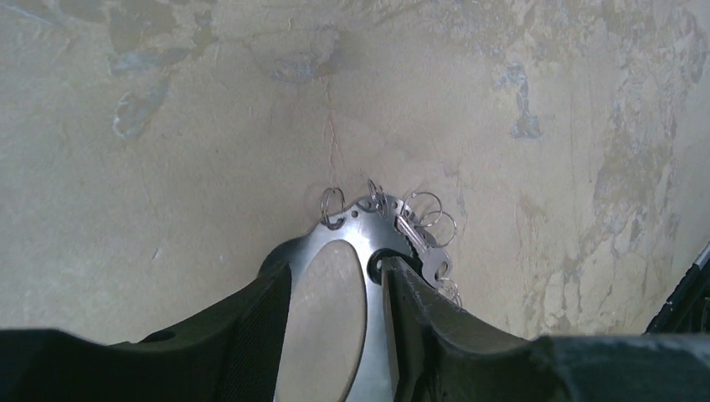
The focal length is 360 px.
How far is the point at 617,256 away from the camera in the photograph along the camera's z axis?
1.050 ft

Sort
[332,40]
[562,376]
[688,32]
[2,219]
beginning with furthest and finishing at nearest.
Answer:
1. [688,32]
2. [332,40]
3. [2,219]
4. [562,376]

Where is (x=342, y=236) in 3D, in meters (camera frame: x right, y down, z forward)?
(-0.011, 0.018, 0.204)

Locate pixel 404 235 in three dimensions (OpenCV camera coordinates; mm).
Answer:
(27, 19, 221)

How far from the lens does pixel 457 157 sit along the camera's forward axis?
23.7 centimetres

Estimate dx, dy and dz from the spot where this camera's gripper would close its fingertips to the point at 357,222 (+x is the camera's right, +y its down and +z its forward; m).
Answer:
(0.006, -0.014, 0.059)

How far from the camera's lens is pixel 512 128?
0.845ft

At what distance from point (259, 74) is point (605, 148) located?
0.290 m

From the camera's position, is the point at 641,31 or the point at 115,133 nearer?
the point at 115,133

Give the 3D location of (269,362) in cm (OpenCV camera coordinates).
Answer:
(-2.8, 4.8, 11.0)

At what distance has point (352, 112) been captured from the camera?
20.4 centimetres

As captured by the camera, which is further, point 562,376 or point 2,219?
point 2,219

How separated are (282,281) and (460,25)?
7.96 inches

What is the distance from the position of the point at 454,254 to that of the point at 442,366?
18.1 centimetres

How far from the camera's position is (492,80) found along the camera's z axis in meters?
0.248

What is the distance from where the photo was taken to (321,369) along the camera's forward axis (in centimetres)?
20.2

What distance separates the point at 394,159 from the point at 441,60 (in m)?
0.073

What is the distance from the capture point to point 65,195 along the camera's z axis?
0.149 m

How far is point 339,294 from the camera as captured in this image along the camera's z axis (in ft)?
0.672

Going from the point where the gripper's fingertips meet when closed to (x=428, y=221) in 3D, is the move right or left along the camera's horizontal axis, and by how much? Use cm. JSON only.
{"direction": "right", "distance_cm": 5.1}

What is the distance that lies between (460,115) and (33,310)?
0.794 feet

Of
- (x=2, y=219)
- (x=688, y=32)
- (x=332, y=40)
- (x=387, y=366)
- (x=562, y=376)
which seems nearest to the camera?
(x=562, y=376)

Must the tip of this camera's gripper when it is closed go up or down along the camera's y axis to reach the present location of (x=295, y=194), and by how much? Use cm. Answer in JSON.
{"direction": "up", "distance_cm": 2.9}

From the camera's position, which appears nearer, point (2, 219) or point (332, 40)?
point (2, 219)

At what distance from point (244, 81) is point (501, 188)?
183 millimetres

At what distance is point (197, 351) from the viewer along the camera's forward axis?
0.060 m

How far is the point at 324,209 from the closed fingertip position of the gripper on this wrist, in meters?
0.056
